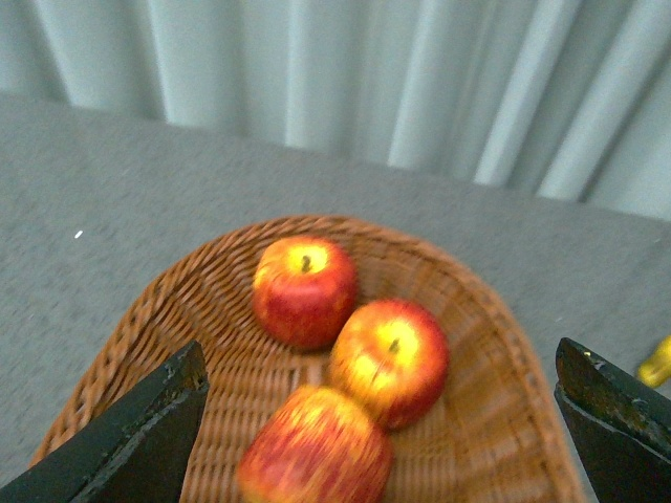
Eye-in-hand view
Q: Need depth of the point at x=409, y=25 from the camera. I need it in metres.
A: 0.441 m
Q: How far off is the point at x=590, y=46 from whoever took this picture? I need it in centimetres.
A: 42.3 cm
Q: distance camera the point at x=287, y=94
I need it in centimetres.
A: 50.1 cm
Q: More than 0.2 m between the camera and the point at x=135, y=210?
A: yes
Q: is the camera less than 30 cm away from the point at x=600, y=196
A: no
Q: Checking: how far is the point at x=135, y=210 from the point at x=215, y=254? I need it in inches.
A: 7.0 in
